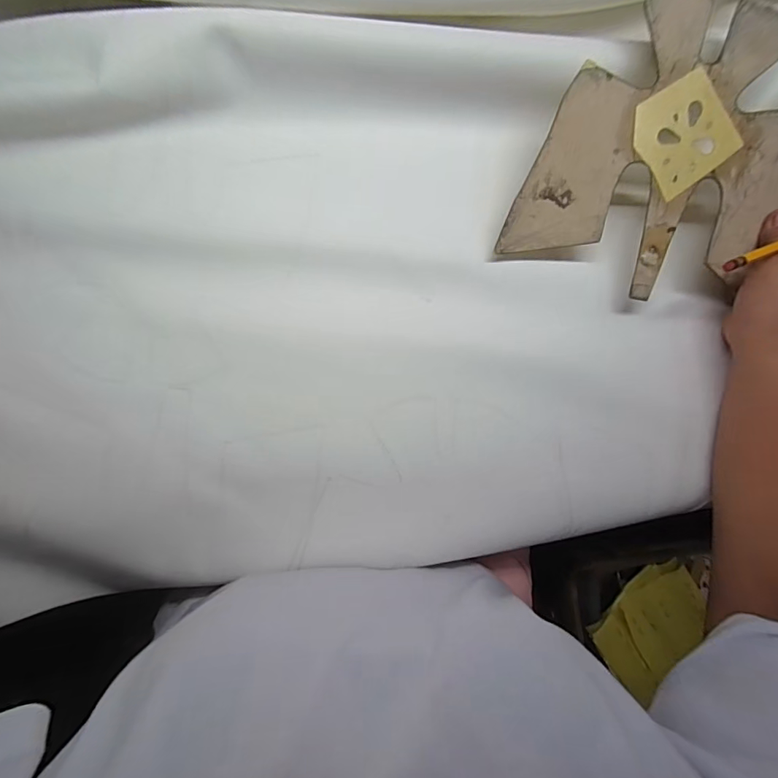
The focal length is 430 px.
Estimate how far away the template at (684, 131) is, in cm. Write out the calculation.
Edges: (658, 91), (707, 175)
Actual size ≈ 7.4 cm
Size in the image = sqrt((707 - 658)^2 + (175 - 91)^2) = 97 px
Distance from the camera = focal length * actual size / size in the image = 430 * 7.4 / 97 = 32.8 cm
